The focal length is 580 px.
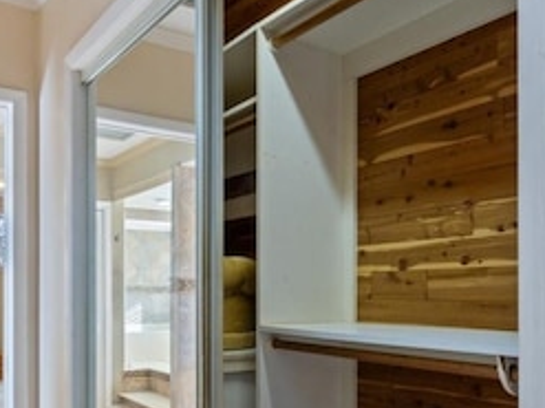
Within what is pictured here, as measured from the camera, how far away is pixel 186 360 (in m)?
1.66

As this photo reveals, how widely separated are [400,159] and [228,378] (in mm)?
944

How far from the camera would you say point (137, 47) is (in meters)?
2.02

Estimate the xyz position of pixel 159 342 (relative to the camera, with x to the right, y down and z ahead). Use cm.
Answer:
(-36, 46, 188)

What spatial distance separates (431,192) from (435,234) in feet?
0.44

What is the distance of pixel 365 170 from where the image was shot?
2109 mm

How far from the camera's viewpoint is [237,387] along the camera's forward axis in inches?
76.9

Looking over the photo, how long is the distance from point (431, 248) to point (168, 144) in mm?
878

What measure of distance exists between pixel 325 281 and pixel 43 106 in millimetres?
1464

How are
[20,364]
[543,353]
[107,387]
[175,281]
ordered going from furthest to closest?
[20,364] → [107,387] → [175,281] → [543,353]

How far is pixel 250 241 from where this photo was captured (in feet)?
7.40

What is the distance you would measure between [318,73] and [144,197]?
76cm

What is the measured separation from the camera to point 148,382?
6.29 feet

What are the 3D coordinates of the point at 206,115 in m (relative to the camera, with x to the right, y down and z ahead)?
(-0.16, -0.21, 1.54)

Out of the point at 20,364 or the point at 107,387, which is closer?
the point at 107,387

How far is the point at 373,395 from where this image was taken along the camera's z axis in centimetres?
202

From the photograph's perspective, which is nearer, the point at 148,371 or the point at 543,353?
the point at 543,353

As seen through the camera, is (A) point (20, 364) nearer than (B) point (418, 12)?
No

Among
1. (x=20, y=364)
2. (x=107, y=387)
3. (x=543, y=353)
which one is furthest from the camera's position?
(x=20, y=364)

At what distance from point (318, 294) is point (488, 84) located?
859 mm

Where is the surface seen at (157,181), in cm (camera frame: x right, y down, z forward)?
(-36, -5, 193)

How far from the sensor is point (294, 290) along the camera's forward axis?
1966mm

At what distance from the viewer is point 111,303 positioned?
2127 mm
